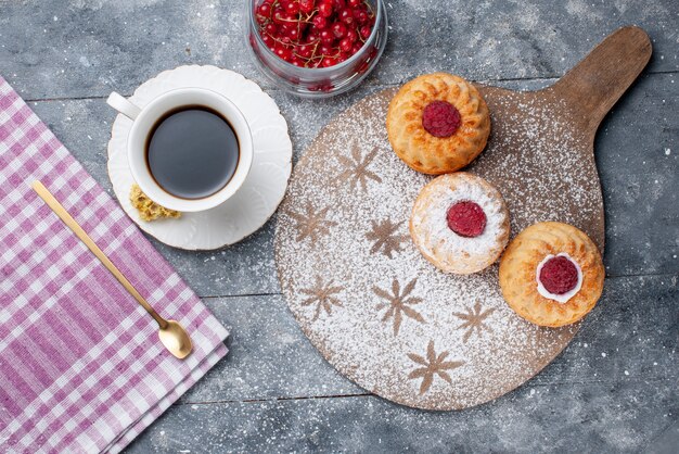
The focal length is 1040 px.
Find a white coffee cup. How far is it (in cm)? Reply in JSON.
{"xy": [151, 121], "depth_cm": 75.3}
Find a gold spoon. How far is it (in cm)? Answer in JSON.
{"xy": [167, 327], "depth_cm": 81.7}
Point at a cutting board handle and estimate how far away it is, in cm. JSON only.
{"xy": [604, 75], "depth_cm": 82.7}
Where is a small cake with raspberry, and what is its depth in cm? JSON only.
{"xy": [551, 274], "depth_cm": 77.7}
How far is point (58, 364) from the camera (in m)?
0.822
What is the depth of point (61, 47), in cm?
84.1
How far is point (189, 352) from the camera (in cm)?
82.0
